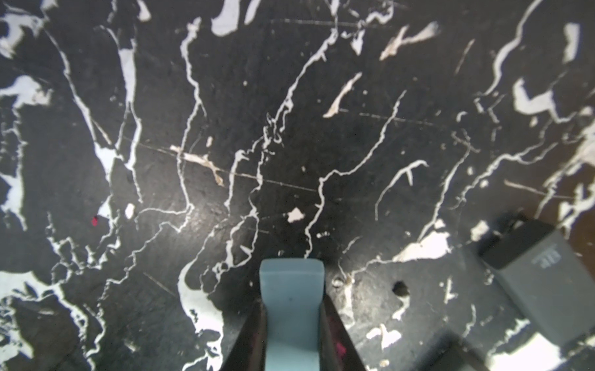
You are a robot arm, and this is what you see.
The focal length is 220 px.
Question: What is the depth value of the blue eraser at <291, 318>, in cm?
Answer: Around 8.4 centimeters.

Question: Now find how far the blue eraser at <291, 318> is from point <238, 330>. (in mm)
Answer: The distance is about 28 millimeters.

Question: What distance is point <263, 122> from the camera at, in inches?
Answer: Point <263, 122> sits about 3.0 inches away.

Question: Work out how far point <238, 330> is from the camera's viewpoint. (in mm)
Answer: The camera is 94 millimeters from point <238, 330>.

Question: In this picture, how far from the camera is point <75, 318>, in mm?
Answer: 95 millimeters or so.

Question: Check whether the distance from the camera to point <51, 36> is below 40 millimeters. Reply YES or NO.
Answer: NO.

